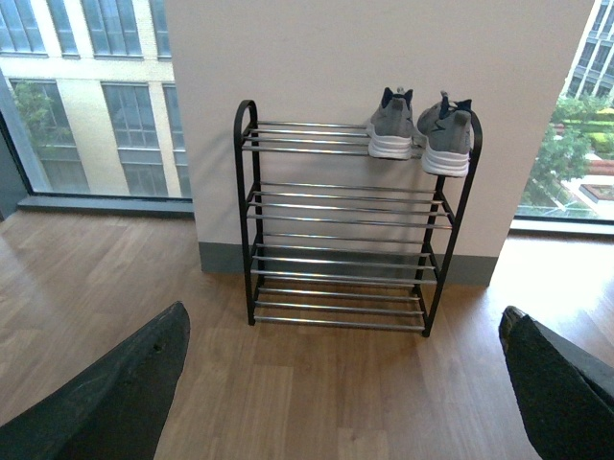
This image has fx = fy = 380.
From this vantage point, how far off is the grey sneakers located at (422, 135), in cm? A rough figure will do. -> 73 cm.
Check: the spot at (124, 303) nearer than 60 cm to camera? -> No.
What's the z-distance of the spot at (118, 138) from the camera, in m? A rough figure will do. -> 1.40 m.
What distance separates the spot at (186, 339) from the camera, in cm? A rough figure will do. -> 10 cm.
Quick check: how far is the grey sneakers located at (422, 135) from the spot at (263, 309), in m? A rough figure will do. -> 0.61 m.
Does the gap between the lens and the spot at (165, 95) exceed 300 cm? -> No.
